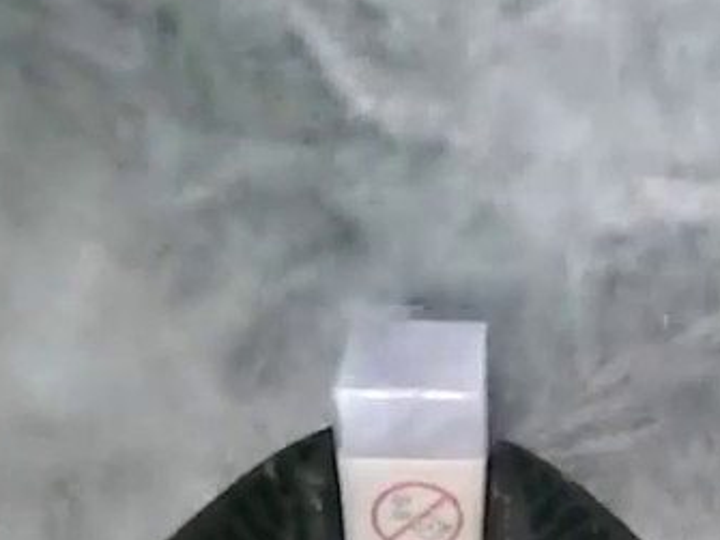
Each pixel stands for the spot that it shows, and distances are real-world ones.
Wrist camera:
Prompt: Now find how far pixel 327,164 is from pixel 145,95.
Response: About 2.3 cm

Prompt: Pixel 164,379: more than 6 cm from the lens or not?
Response: Yes

Prompt: For this image, determine the depth of pixel 145,95.
Response: About 12.0 cm

Prompt: Range to pixel 327,164?
Response: About 11.9 cm

Prompt: Need depth of pixel 33,207 from the camera.
Response: About 12.8 cm

Prompt: Depth reading at pixel 347,136?
Response: About 11.7 cm

Prompt: Less than 27 cm from the camera: is that where pixel 600,321 is?
Response: Yes

Prompt: Checking: how far is pixel 123,65 from my camera right now?
Response: About 11.9 cm

